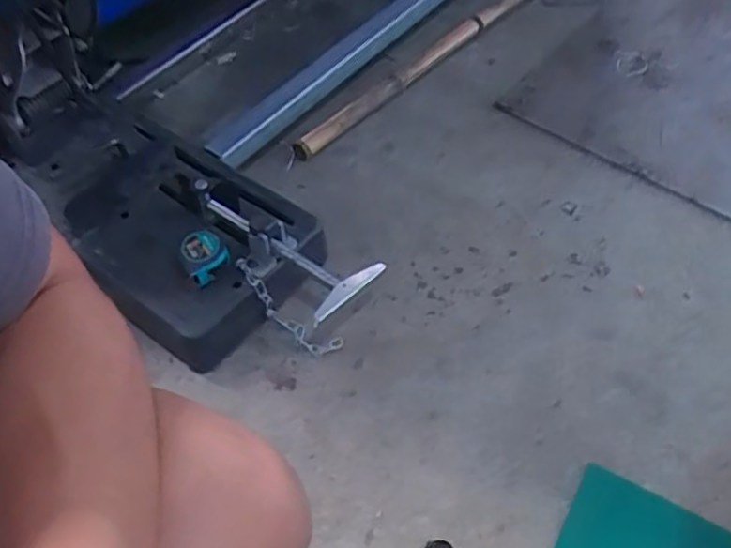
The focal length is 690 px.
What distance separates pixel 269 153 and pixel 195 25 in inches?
23.27

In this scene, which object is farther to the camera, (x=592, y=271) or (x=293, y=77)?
(x=293, y=77)

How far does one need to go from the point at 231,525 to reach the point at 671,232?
854 millimetres

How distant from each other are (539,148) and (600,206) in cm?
14.7

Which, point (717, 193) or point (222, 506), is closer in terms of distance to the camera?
point (222, 506)

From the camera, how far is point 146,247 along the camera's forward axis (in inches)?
34.40

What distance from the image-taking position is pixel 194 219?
91.8cm

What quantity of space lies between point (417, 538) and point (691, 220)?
24.64 inches

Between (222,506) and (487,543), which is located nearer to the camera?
(222,506)

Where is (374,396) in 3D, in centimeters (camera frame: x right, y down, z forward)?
(1.1, 14.8, 83.1)

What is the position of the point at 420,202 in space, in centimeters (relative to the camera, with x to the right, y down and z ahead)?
(8.4, -10.9, 103.9)

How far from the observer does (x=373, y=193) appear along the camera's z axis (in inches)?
41.54

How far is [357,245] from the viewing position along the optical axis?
100.2 cm

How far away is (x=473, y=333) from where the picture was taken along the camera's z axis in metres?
0.888

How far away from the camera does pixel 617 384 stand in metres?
0.842

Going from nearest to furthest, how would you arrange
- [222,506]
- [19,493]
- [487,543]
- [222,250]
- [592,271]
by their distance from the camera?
1. [19,493]
2. [222,506]
3. [487,543]
4. [222,250]
5. [592,271]

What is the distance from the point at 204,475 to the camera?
32.8 cm

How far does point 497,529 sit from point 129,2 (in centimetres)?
103.7

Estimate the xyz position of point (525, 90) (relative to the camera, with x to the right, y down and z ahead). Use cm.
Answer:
(27.4, -31.5, 117.9)

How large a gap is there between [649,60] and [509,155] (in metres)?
0.442

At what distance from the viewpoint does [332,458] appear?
0.789 m

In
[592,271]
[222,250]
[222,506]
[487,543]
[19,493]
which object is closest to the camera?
[19,493]

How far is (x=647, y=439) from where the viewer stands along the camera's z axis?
79.9 centimetres
